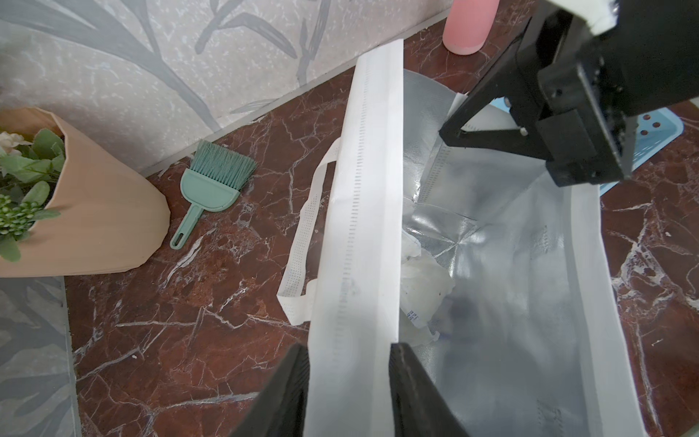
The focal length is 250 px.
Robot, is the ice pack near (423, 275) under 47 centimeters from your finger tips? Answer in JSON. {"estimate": true}
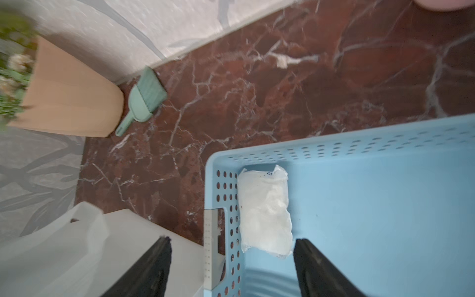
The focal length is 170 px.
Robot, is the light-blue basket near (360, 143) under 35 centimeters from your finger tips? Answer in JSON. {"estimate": true}
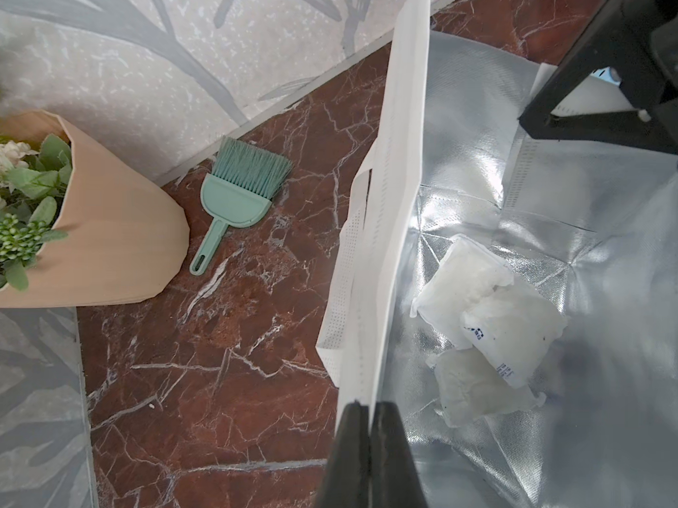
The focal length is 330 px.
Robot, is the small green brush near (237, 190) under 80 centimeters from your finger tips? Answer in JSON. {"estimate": true}
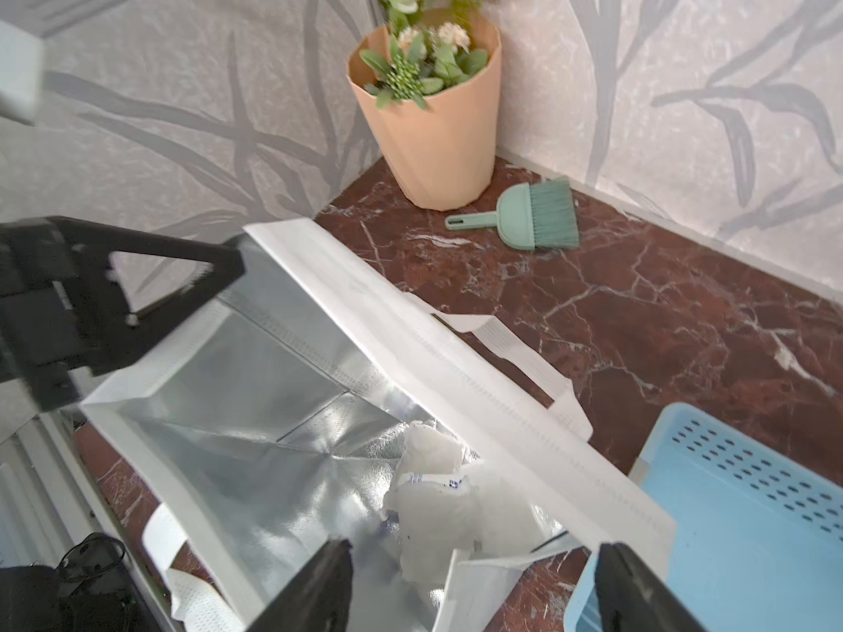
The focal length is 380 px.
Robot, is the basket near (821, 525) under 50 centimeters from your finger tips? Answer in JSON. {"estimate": true}
